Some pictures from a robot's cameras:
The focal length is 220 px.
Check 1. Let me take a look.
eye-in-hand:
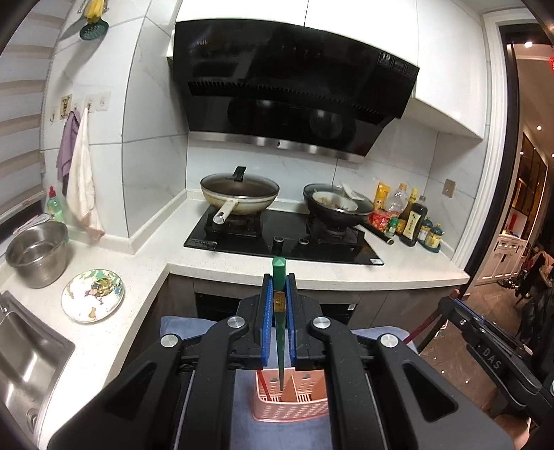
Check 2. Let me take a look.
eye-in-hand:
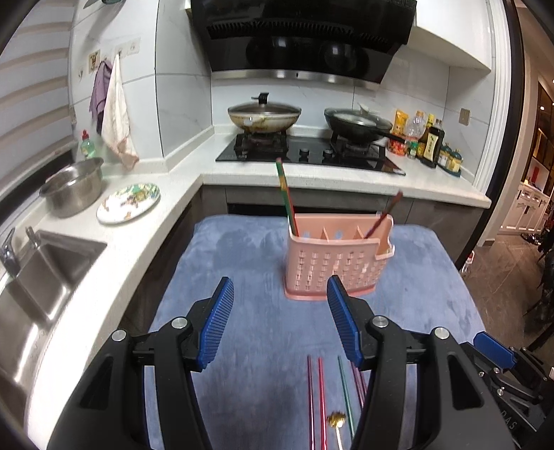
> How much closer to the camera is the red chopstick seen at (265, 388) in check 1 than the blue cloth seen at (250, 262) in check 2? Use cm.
17.1 centimeters.
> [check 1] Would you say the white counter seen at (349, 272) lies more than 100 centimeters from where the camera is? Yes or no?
No.
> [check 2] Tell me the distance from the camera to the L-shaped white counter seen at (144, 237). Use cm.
41.5 centimeters.
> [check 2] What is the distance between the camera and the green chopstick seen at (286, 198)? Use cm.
33.1 centimeters.
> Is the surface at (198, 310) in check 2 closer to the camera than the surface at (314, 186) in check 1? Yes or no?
Yes.
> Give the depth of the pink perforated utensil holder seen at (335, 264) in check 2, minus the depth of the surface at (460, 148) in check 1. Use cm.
-50.9 centimeters.
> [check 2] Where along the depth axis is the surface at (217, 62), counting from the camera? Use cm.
83.7 centimeters.
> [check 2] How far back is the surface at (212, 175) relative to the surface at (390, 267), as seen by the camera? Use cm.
24.2 centimeters.
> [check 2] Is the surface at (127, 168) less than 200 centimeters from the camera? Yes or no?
Yes.
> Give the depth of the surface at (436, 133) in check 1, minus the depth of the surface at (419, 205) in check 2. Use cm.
28.0 centimeters.
